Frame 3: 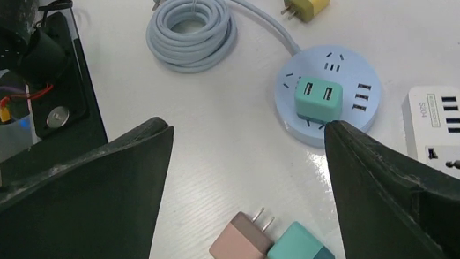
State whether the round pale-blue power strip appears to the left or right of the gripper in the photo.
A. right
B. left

A

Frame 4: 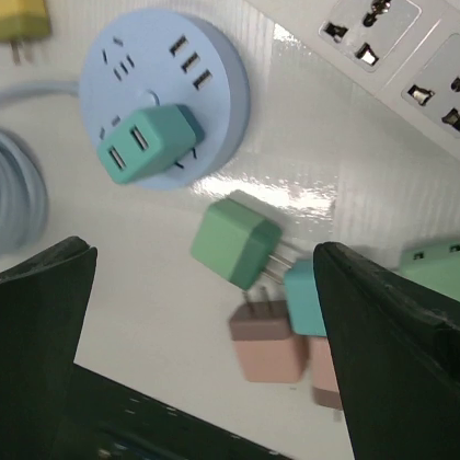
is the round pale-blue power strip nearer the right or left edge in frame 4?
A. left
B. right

A

